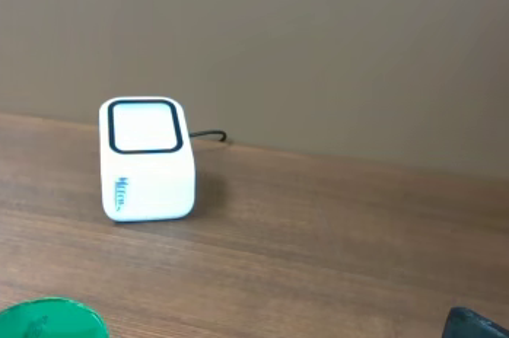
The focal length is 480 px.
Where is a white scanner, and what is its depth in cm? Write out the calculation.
Pixel: (148, 158)
Edges: (101, 161), (192, 155)
Size in the image = √((192 - 101)² + (161 - 155)²) = 91 px
Physical size ≈ 8.5 cm
Depth = focal length × physical size / size in the image = 480 × 8.5 / 91 = 44.8 cm
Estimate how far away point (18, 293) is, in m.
0.363
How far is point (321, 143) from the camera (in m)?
0.621
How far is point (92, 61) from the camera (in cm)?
64.1
